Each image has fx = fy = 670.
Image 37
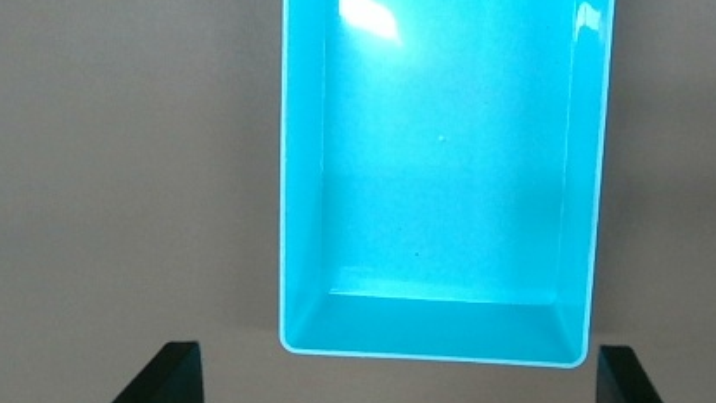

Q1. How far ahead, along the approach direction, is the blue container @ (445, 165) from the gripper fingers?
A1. approximately 44.2 centimetres

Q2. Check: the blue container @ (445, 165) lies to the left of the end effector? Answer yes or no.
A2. no

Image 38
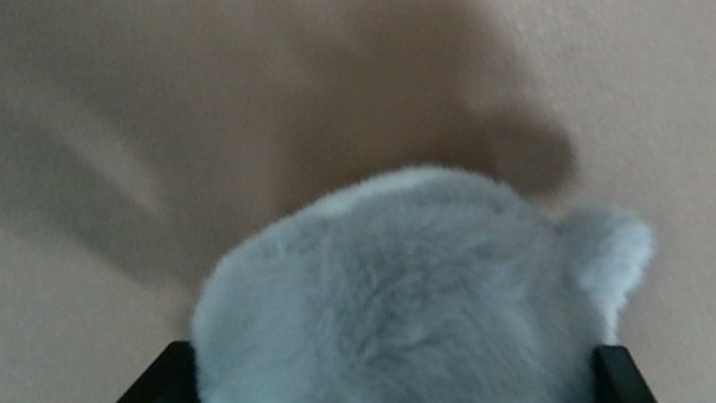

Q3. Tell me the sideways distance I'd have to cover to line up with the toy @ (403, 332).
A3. right by 0.4 centimetres

